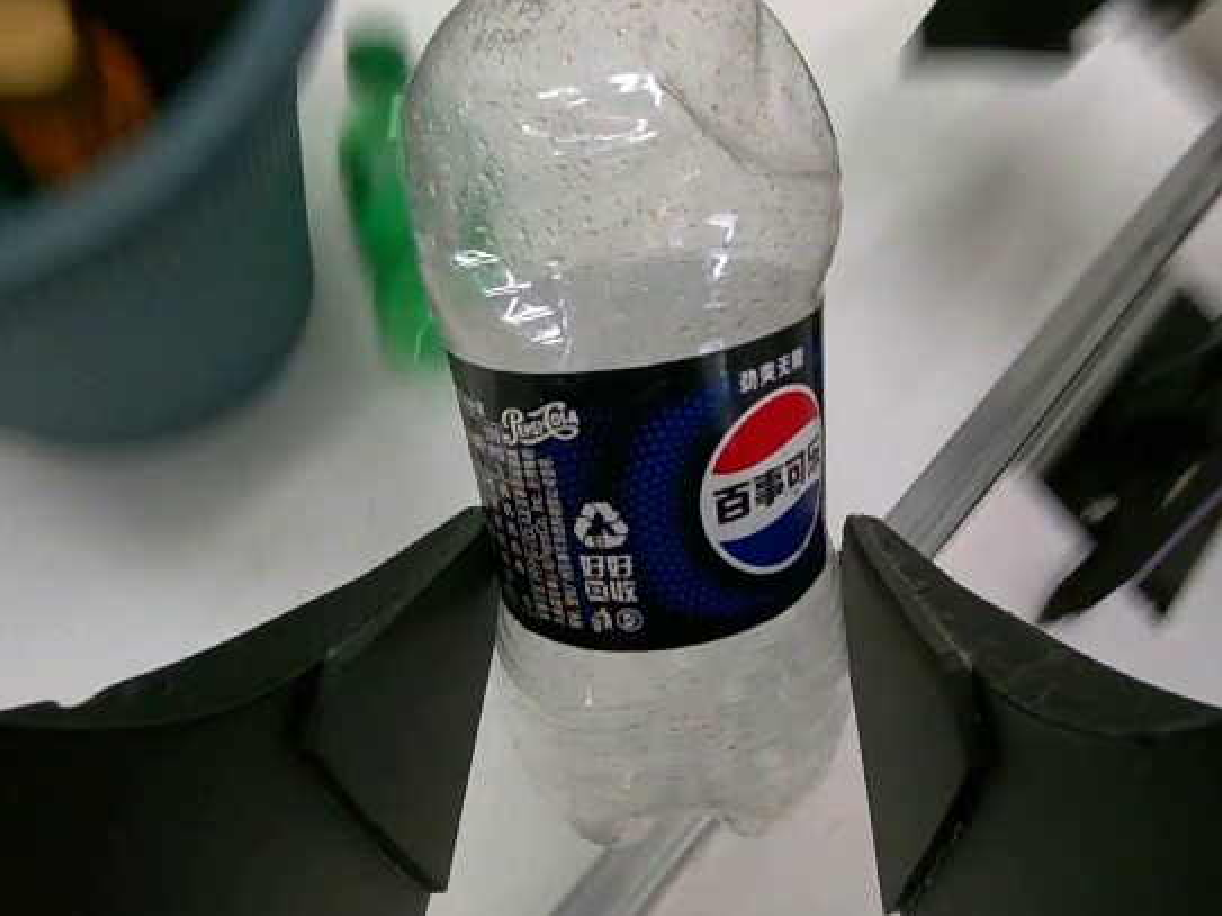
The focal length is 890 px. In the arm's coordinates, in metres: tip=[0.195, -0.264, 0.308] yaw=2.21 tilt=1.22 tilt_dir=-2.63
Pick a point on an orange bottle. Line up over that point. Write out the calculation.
Orange bottle: at (77, 97)
Spot straight below the gripper: (671, 533)
Gap right in the image: about -0.172 m
Gap up in the image: about 0.175 m
Image right, in the arm's axes = (cos(yaw), sin(yaw)) = (cos(2.21), sin(2.21)) = (-0.597, 0.803)
Image up, in the arm's axes = (-sin(yaw), cos(yaw)) = (-0.803, -0.597)
Move = gap right * image right + gap up * image up = -0.172 * (-0.597, 0.803) + 0.175 * (-0.803, -0.597) = (-0.038, -0.243) m
Goal = tip + move = (0.195, -0.264) + (-0.038, -0.243) = (0.157, -0.507) m
Distance to move = sqrt((-0.038)^2 + (-0.243)^2) = 0.246 m
Lined up already (within 0.02 m)? 0.246 >= 0.02, so no
